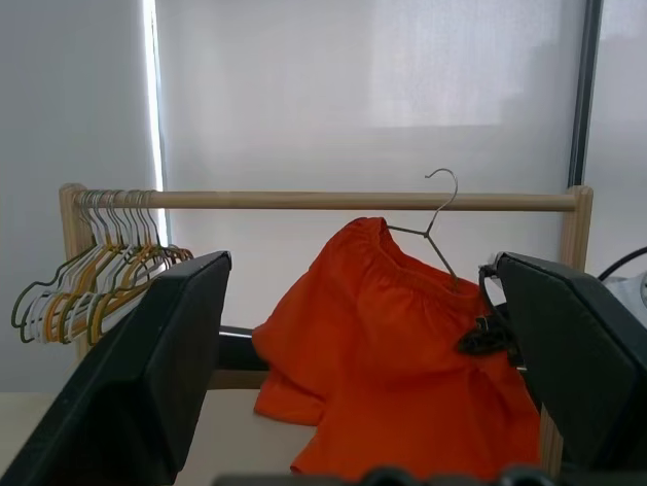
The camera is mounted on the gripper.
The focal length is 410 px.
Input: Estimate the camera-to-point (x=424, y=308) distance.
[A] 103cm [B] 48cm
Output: B
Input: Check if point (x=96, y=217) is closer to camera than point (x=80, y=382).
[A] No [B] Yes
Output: A
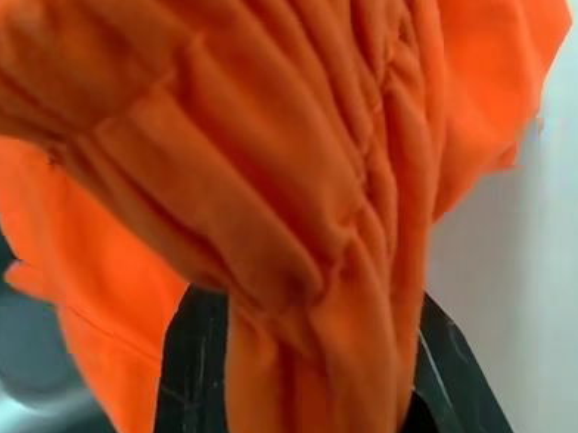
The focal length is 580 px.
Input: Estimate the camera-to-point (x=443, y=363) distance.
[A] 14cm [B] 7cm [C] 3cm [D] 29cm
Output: B
